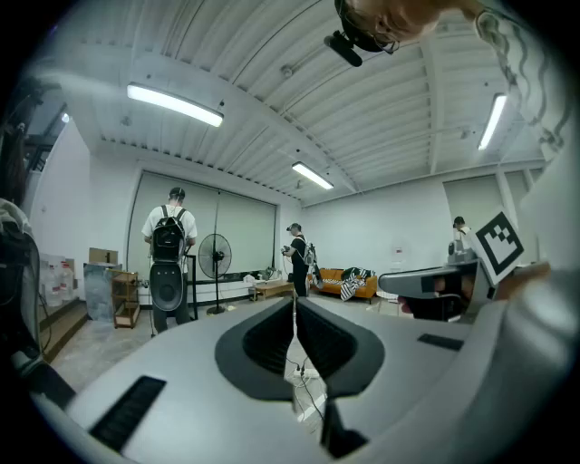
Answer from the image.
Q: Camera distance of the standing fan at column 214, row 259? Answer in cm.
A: 217.9 cm
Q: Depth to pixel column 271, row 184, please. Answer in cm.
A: 347.2 cm
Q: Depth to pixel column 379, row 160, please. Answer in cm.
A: 229.5 cm
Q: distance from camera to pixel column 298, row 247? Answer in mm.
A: 2384 mm
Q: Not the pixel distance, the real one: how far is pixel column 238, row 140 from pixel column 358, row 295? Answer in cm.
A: 369.8 cm
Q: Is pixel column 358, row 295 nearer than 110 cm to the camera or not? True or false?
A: false
